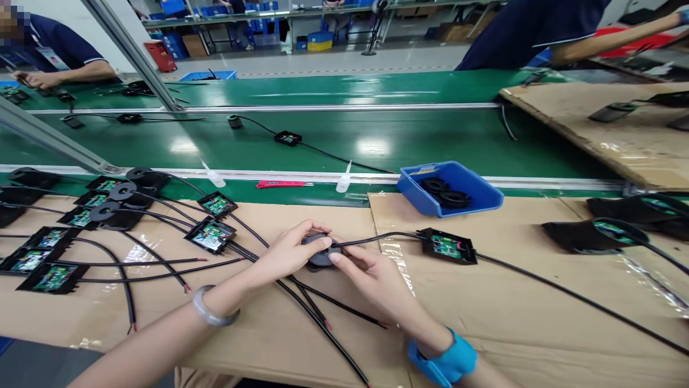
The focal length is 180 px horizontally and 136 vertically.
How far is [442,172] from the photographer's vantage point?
47.2 cm

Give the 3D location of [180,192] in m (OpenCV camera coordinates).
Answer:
(-0.376, -0.002, 0.331)

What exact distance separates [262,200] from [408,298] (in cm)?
30.4

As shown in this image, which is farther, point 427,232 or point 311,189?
point 311,189

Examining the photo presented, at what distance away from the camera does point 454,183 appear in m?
0.452

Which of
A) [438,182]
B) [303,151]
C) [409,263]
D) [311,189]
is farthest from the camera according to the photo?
[303,151]

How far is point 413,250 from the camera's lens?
0.358m

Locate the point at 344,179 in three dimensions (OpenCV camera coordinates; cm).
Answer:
(-0.3, -3.9, 38.3)

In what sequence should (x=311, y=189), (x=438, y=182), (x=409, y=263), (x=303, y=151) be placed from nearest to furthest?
(x=409, y=263) → (x=311, y=189) → (x=438, y=182) → (x=303, y=151)

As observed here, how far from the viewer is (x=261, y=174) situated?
0.404m

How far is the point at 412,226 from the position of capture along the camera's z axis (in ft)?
1.285

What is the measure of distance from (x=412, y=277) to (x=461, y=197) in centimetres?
22.5

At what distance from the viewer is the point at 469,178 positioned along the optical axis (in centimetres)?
42.7

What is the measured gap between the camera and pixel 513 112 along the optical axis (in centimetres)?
73.2

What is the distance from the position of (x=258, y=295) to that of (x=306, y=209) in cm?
20.7

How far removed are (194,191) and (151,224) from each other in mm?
123

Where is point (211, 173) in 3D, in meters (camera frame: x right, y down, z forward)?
(-0.276, -0.059, 0.319)

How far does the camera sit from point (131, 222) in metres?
0.254

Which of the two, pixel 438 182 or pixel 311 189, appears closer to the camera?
pixel 311 189

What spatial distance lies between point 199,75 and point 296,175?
5.002 ft

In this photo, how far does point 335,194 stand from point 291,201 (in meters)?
0.099

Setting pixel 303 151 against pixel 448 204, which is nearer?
pixel 448 204

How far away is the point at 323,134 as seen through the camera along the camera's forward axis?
1216 mm
